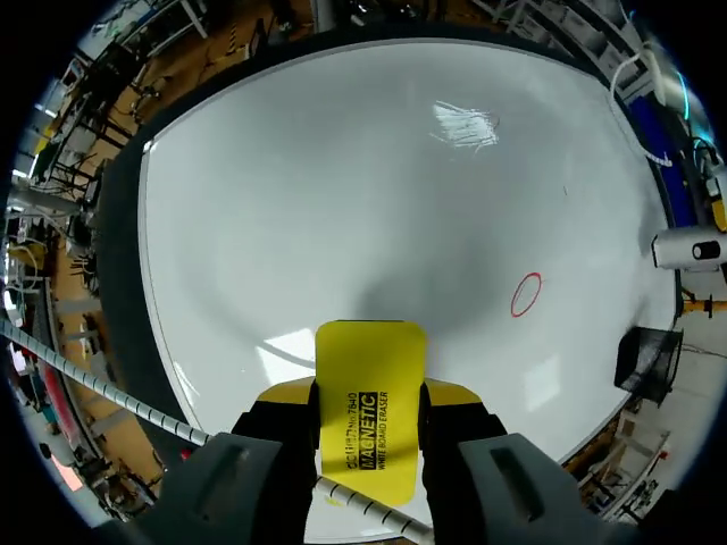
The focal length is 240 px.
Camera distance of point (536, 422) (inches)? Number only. 6.7
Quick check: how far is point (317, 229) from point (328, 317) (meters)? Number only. 0.065
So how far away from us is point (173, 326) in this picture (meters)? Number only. 0.170
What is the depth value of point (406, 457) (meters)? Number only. 0.084
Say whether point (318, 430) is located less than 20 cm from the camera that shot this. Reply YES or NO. YES
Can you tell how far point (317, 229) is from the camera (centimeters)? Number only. 17.3
